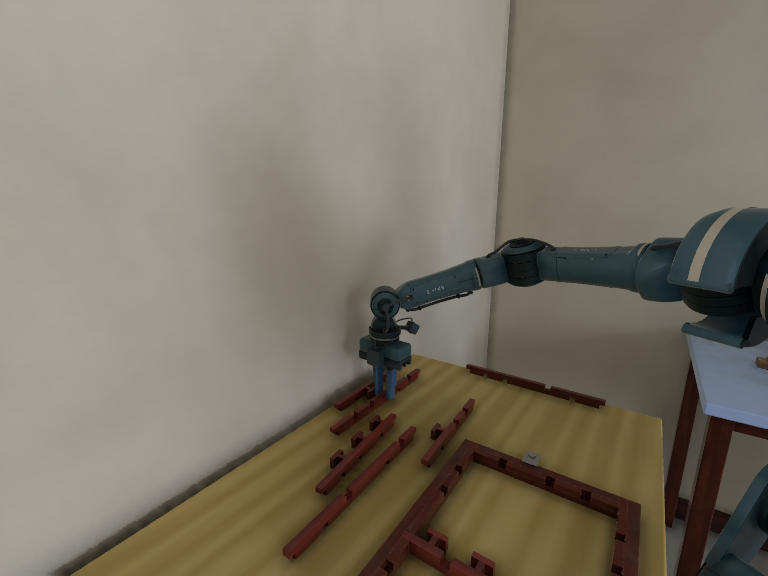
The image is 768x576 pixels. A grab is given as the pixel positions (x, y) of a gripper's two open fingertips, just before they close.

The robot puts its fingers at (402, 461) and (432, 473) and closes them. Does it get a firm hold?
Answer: No

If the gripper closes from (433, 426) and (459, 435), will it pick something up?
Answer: Yes

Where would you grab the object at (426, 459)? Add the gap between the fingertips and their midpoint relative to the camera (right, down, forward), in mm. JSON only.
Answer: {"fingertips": [[426, 438], [465, 430]], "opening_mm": 85, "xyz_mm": [120, 281, 730]}

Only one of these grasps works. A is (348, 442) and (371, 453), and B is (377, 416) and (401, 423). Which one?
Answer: A

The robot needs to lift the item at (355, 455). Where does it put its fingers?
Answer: [[344, 446], [369, 456]]

